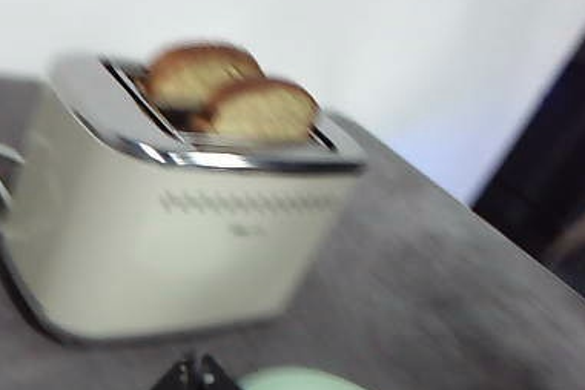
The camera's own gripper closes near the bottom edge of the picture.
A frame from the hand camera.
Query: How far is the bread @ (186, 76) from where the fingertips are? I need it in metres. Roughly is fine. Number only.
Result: 0.39
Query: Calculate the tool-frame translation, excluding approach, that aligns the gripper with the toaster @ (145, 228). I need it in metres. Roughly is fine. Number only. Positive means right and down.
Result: -0.03, 0.08
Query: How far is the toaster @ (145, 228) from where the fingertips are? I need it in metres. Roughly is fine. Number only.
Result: 0.32
